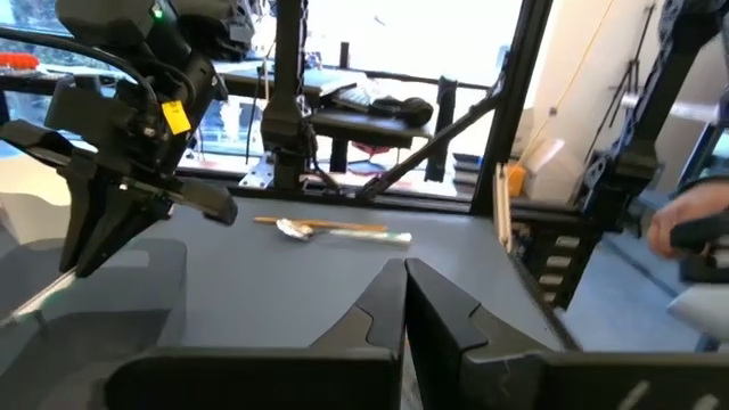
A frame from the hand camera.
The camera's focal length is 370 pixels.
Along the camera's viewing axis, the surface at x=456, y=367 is 6.2 centimetres out.
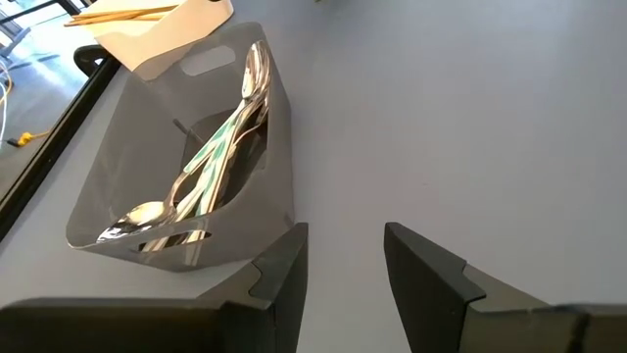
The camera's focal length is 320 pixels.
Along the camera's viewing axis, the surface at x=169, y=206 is 23.7 centimetres out.
